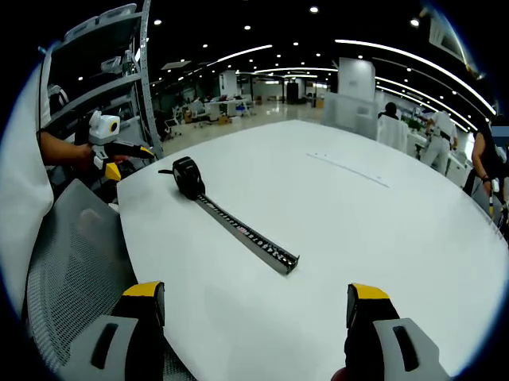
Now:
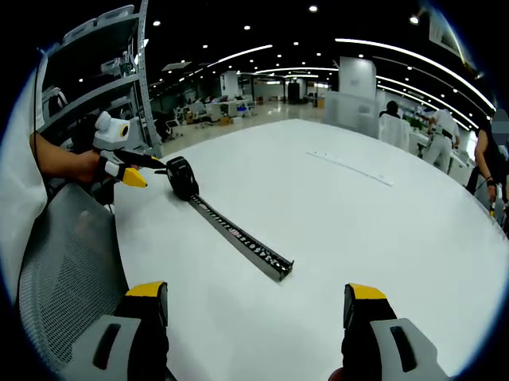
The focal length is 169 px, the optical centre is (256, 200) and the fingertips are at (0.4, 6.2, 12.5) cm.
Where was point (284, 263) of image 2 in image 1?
[290, 258]
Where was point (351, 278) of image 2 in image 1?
[353, 278]
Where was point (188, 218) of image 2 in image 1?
[194, 216]
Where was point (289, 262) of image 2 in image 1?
[295, 257]
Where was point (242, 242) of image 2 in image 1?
[251, 239]
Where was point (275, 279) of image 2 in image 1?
[282, 272]
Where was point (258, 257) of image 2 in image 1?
[265, 253]
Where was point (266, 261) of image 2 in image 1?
[274, 256]
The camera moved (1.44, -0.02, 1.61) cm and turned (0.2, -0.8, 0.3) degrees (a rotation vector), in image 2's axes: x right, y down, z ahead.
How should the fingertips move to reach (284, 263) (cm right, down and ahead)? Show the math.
In image 1: (290, 258)
Lens distortion: small
With the camera's turn undone = (290, 258) rotated by (-0.2, 0.8, -0.3) degrees = (293, 259)
Disparity in x = 293 - 284 = 9 px, too small to triangulate
Estimated depth: about 19.8 cm
Right of the camera: about 3.4 cm
Down from the camera: about 7.9 cm
Offset = (right, down, depth) - fingertips = (3.4, 7.9, 19.8) - (0.4, 6.2, 12.5) = (3.0, 1.7, 7.3) cm
If I closed now, would that point be between the fingertips? no
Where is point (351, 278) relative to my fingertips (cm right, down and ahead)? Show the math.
In image 1: (353, 278)
Lens distortion: too large to triangulate
Estimated depth: about 17.5 cm
Right of the camera: about 12.1 cm
Down from the camera: about 9.9 cm
Offset = (right, down, depth) - fingertips = (12.1, 9.9, 17.5) - (0.4, 6.2, 12.5) = (11.7, 3.7, 5.0) cm
If I closed now, would that point be between the fingertips? no
